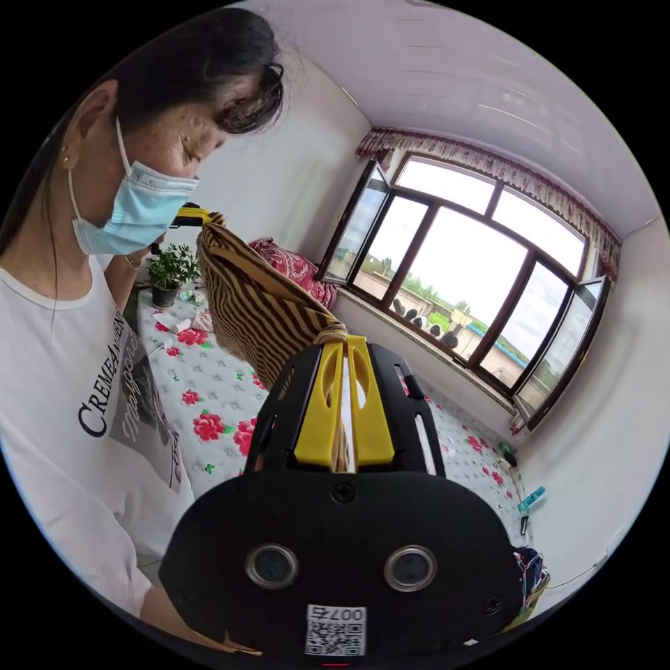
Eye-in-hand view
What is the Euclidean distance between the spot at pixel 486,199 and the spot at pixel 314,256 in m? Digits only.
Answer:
1.95
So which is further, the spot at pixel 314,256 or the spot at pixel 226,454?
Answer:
spot at pixel 314,256
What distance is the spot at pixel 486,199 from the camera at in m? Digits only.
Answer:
1.26
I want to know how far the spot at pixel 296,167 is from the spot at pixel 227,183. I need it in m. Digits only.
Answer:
0.62
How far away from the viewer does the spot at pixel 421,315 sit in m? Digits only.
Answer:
1.85
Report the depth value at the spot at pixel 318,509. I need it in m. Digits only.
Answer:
0.04
